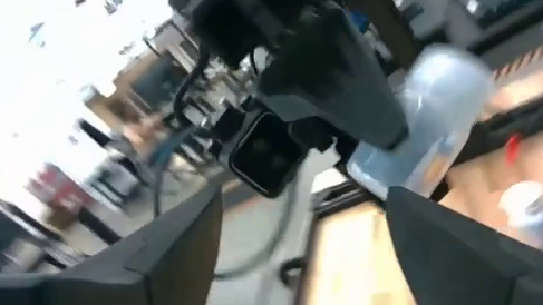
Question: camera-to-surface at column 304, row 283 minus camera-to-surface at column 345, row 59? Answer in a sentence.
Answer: Taking the surface at column 345, row 59 as the reference, the surface at column 304, row 283 is farther away by 0.55 meters.

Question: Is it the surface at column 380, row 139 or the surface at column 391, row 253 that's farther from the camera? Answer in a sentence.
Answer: Seen from the camera, of the surface at column 380, row 139 and the surface at column 391, row 253 the further one is the surface at column 391, row 253.

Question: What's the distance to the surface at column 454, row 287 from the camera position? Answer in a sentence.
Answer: From the viewpoint of this photo, the surface at column 454, row 287 is 0.07 meters away.

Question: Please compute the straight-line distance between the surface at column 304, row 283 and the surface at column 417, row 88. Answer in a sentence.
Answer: Going straight from the surface at column 304, row 283 to the surface at column 417, row 88 covers 0.64 meters.

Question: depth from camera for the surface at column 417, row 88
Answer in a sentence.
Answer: Measured from the camera, the surface at column 417, row 88 is 0.15 meters away.

